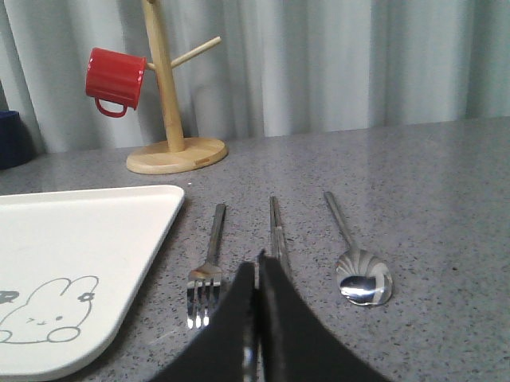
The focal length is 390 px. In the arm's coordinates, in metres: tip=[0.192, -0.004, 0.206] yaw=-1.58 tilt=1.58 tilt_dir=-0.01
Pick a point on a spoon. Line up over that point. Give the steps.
Spoon: at (363, 276)
Where the gripper would land: below the picture
Gap right in the picture ≈ 0.064 m
Gap up in the picture ≈ 0.136 m
Picture right, in the arm's axes = (cos(yaw), sin(yaw)) = (cos(-1.58), sin(-1.58)) = (-0.009, -1.000)
Picture up, in the arm's axes = (-sin(yaw), cos(yaw)) = (1.000, -0.009)
Move = gap right × picture right + gap up × picture up = 0.064 × (-0.009, -1.000) + 0.136 × (1.000, -0.009) = (0.135, -0.065) m
Target = tip + move = (0.192, -0.004) + (0.135, -0.065) = (0.327, -0.069) m
Distance to move = √(0.135² + (-0.065)²) = 0.150 m
Lined up already (within 0.02 m)? 0.150 ≥ 0.02, so no
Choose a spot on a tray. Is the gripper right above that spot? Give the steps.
Tray: at (78, 250)
Where the gripper would land: below the picture
Gap right in the picture ≈ -0.171 m
Gap up in the picture ≈ 0.212 m
Picture right, in the arm's axes = (cos(yaw), sin(yaw)) = (cos(-1.58), sin(-1.58)) = (-0.009, -1.000)
Picture up, in the arm's axes = (-sin(yaw), cos(yaw)) = (1.000, -0.009)
Move = gap right × picture right + gap up × picture up = -0.171 × (-0.009, -1.000) + 0.212 × (1.000, -0.009) = (0.214, 0.169) m
Target = tip + move = (0.192, -0.004) + (0.214, 0.169) = (0.406, 0.165) m
Distance to move = √(0.214² + 0.169²) = 0.273 m
Lined up (within 0.02 m)? 0.273 ≥ 0.02, so no
